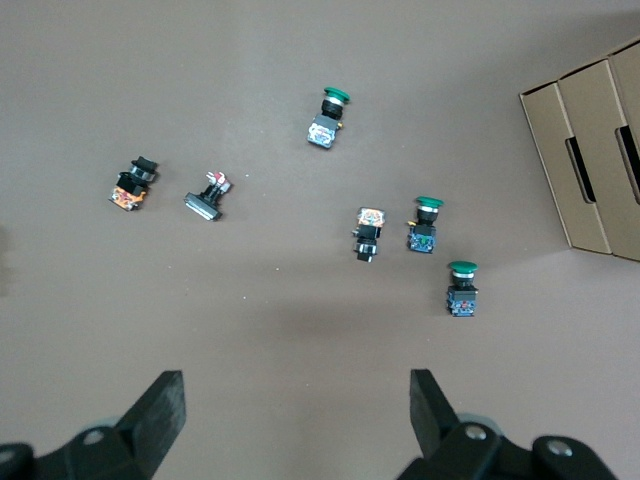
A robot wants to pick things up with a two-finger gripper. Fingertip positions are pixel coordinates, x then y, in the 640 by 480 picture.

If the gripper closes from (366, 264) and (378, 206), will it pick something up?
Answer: Yes

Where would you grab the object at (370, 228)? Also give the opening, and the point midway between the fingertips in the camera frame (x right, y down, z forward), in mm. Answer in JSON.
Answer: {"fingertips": [[347, 230], [384, 238]], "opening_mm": 55, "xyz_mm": [65, -11, 576]}

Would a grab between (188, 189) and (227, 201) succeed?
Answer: Yes

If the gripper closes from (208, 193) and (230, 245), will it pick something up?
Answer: No

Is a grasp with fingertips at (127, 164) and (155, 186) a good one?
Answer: Yes

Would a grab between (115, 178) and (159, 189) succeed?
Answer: Yes

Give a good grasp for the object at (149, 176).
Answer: [[117, 171], [156, 194]]

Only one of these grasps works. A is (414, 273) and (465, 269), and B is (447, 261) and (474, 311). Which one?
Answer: B

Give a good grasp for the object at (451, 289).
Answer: [[441, 287], [480, 287]]

